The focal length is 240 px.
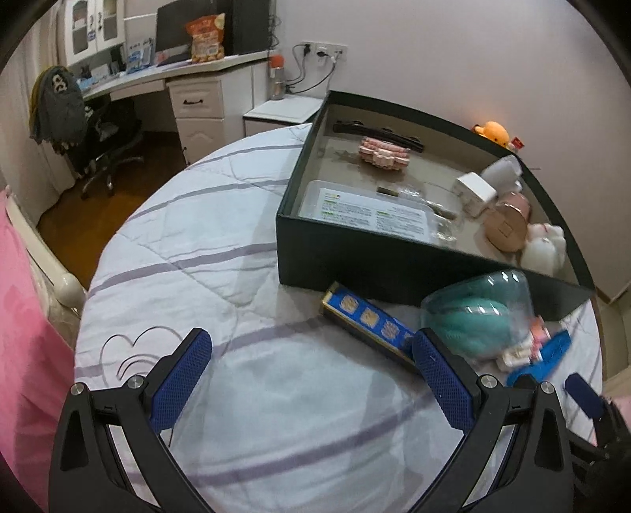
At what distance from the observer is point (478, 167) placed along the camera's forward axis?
10.24 inches

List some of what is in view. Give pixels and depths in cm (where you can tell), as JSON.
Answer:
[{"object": "plastic case", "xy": [367, 209], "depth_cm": 14.2}, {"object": "white charger", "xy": [473, 193], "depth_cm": 19.2}, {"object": "blue marker-shaped case", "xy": [548, 355]}, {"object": "blue-and-gold flat box", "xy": [371, 320], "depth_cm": 11.8}, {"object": "desk", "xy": [189, 79], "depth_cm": 70.6}, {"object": "dark green open box", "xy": [355, 253], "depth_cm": 11.1}]

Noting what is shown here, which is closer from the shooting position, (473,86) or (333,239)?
(333,239)

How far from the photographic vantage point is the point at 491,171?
0.220m

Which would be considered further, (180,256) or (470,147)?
(470,147)

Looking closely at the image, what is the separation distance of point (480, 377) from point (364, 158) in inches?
8.43

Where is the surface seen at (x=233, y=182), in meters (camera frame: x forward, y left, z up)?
(0.197, 0.066, 0.067)

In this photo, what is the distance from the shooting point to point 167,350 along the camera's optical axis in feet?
0.361

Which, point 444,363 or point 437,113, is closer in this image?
point 444,363

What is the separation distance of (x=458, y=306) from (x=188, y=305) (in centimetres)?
14.9

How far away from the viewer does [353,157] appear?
0.782 ft

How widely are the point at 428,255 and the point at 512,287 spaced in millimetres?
50

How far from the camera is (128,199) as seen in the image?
1.200m

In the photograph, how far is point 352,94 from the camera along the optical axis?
0.236 metres

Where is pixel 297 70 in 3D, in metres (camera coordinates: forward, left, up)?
(1.031, 0.067, 1.032)

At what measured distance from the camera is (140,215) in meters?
0.169

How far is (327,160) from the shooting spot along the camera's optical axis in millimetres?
228

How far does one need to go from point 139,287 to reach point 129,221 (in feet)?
0.252
